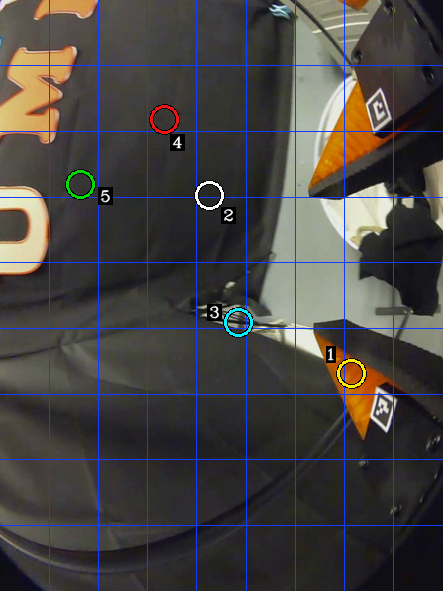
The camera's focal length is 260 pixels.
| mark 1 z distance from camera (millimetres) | 107 |
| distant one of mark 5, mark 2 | mark 2 |
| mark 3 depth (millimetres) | 1019 |
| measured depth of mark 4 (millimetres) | 679 |
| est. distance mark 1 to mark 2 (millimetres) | 893 |
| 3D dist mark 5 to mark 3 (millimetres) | 812 |
